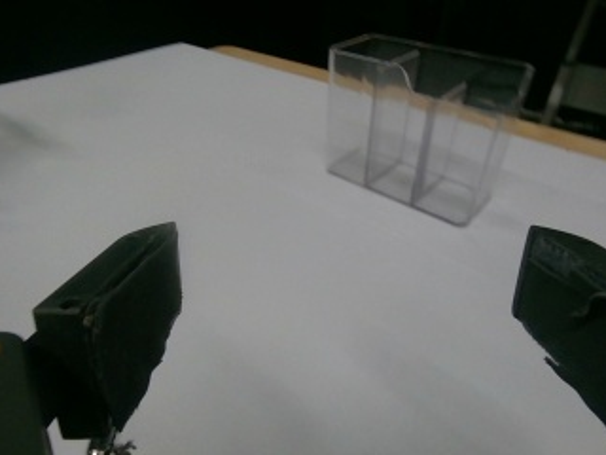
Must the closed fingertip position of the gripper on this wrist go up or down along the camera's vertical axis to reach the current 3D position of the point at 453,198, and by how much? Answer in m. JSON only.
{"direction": "up", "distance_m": 0.027}

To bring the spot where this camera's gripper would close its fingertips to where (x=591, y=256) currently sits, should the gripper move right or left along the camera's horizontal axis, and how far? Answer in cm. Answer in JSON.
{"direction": "right", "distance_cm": 4.2}

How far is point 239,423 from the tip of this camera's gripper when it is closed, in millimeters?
111

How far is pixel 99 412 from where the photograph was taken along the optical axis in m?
0.067

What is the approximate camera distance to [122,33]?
1.051 meters

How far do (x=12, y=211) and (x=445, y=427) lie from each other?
322 millimetres

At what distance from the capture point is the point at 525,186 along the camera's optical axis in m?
0.339

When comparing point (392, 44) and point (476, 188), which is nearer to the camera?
point (476, 188)

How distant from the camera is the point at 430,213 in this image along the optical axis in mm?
303

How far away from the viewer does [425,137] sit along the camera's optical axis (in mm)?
274

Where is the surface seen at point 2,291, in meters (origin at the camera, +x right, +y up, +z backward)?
(-0.177, -0.037, -0.243)

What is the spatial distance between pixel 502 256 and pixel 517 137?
20.3 cm

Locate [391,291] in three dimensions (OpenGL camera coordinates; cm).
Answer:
(5.2, -3.8, -24.4)

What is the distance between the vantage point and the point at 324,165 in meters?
0.365

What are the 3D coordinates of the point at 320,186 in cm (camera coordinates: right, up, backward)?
(1.5, 3.3, -33.6)

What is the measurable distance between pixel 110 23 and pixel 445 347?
112.8 centimetres

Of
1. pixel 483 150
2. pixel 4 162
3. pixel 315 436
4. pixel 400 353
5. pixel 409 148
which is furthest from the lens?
pixel 4 162

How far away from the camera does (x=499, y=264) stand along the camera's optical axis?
0.859 ft

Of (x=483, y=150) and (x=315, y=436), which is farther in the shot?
(x=483, y=150)

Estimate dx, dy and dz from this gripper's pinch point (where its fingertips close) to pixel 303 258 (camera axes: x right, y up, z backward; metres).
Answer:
(-0.009, -0.014, -0.155)

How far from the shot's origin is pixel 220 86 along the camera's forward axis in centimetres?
52.6

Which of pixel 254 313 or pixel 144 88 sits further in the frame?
pixel 144 88

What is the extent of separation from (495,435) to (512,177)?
0.786 feet

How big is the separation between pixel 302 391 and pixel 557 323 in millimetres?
138

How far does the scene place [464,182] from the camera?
0.896ft

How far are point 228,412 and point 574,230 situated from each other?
265mm

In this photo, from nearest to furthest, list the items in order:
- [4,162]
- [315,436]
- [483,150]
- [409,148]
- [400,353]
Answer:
1. [315,436]
2. [400,353]
3. [483,150]
4. [409,148]
5. [4,162]
